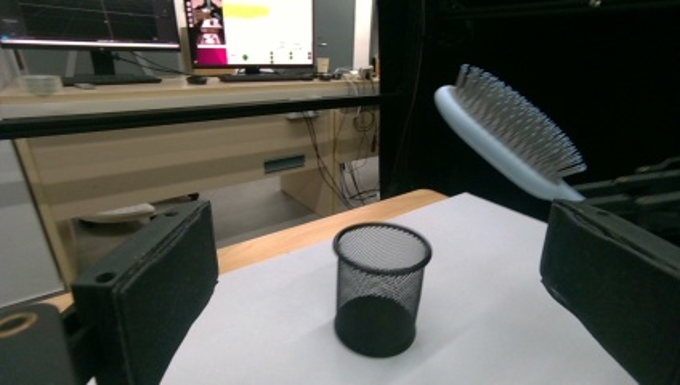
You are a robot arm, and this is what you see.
Is the separation between the spot at pixel x=2, y=161 and the camera under 1500 millimeters?
Yes

Now find how far the spot at pixel x=345, y=164 is from the spot at pixel x=92, y=186.
approx 1119 millimeters

Any idea how far the spot at pixel x=271, y=363 is from the spot at pixel x=24, y=141?
About 1223 millimeters.

I want to know how far the spot at pixel x=29, y=90 is from the spot at pixel x=250, y=202.
~1207 millimeters

Which of these two is further from the camera: the spot at pixel x=250, y=202, the spot at pixel x=271, y=363?
The more distant is the spot at pixel x=250, y=202.

which one is more distant the spot at pixel x=345, y=164 or the spot at pixel x=29, y=90
The spot at pixel x=345, y=164 is the more distant one.

Could you estimate how far the spot at pixel x=24, y=141 is from the camera?
1065 millimeters, roughly.

Find the depth of the spot at pixel x=92, y=186.
Maybe 1219 millimeters.

